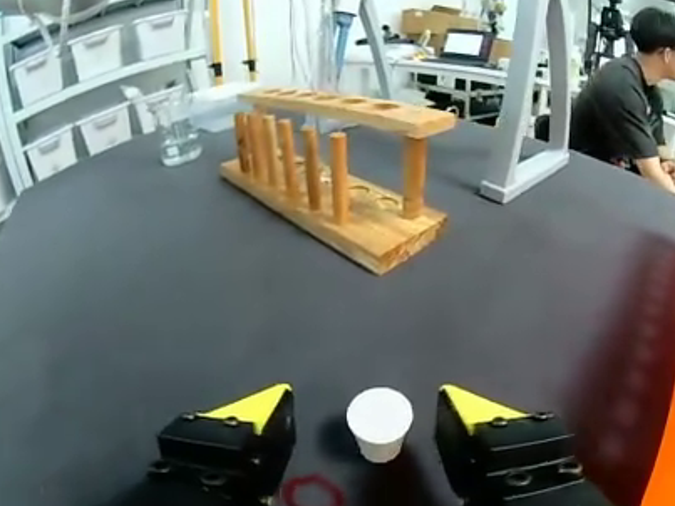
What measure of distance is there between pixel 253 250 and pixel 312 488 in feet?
0.544

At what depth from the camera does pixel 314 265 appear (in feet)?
0.722

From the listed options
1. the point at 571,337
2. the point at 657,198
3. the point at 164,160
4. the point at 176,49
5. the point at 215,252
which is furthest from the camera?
the point at 176,49

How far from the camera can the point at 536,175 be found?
28.9 centimetres

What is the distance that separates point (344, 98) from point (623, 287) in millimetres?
235

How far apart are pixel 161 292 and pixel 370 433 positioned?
17.0 centimetres

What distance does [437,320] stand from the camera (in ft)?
0.561

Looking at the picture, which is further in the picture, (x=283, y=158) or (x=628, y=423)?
(x=283, y=158)

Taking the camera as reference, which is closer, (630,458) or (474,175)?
(630,458)

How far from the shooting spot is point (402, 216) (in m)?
0.233

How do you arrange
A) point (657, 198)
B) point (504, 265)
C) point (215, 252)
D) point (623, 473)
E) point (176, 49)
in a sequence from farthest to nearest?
point (176, 49)
point (657, 198)
point (215, 252)
point (504, 265)
point (623, 473)

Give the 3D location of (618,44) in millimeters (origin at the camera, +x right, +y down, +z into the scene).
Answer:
(2257, -1764, 1822)

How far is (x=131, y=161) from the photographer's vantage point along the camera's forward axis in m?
0.489

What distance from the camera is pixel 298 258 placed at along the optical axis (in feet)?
0.745

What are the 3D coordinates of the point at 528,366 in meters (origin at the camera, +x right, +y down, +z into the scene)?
(0.087, 0.052, 0.140)

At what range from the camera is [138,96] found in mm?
1471

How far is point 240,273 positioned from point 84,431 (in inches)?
5.36

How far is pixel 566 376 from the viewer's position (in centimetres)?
13.0

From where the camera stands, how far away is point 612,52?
182.3 centimetres

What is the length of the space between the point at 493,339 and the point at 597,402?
0.203 ft

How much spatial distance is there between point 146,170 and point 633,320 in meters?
0.547

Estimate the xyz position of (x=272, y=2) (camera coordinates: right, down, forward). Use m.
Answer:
(-0.523, -1.849, 2.113)
